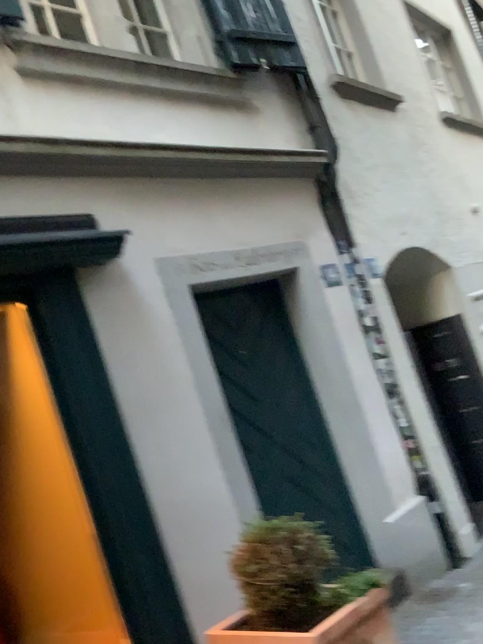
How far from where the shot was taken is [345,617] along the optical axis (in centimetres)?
280

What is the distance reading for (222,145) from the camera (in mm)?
4451

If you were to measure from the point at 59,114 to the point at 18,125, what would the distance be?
0.90ft

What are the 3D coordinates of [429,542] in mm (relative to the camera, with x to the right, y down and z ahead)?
(1233, 1447, 4780)

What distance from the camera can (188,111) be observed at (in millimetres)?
4407

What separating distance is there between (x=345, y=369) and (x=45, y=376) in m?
2.22

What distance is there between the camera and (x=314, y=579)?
3.03m

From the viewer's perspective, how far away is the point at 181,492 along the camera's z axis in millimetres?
3547

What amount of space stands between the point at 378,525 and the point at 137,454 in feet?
6.59

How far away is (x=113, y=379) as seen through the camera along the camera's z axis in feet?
11.2

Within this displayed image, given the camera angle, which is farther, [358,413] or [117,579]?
[358,413]

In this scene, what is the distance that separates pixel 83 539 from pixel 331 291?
2.31 metres

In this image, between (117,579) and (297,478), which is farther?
(297,478)

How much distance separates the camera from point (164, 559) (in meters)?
3.33

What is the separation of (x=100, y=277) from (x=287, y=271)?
1.64 meters

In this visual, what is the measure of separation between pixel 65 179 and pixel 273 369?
72.1 inches

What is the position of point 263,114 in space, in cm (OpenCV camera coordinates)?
(15, -142, 501)

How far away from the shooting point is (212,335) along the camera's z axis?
14.5ft

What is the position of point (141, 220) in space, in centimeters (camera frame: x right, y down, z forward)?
(-53, -54, 383)

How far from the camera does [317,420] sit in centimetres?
478
